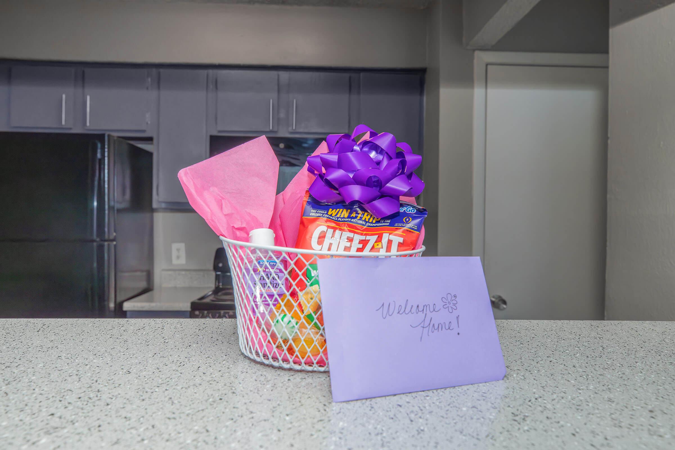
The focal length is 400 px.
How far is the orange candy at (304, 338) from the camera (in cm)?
37.0
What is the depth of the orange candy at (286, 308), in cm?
36.4
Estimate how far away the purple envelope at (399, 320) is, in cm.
34.9
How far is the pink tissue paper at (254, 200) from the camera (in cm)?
42.6
